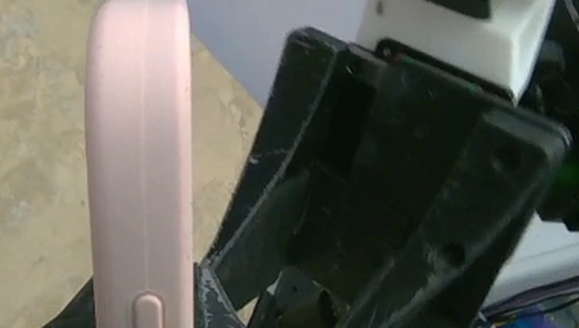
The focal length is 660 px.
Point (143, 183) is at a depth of 7.6 centimeters.
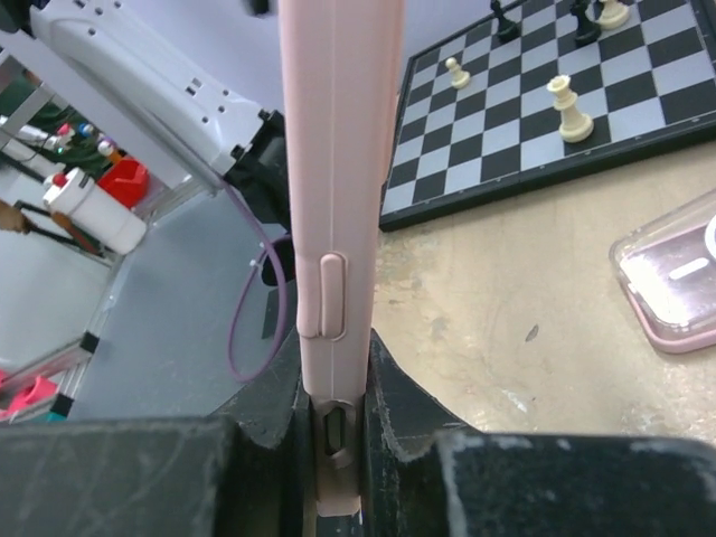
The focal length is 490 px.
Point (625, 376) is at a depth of 29.4 centimeters.
